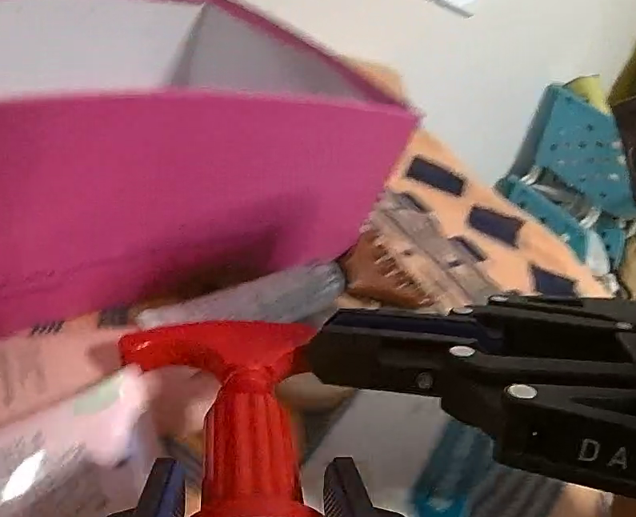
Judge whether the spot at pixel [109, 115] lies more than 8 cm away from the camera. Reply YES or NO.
YES

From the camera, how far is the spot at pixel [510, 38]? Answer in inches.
Depth: 28.0 in.

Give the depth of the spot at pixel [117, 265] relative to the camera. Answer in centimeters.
19.4 cm, roughly.

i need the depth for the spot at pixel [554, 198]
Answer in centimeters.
Around 91.6 cm.

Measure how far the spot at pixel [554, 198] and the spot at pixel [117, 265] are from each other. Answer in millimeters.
Looks like 926 mm.

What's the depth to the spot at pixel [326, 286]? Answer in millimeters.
Estimated at 234 mm.

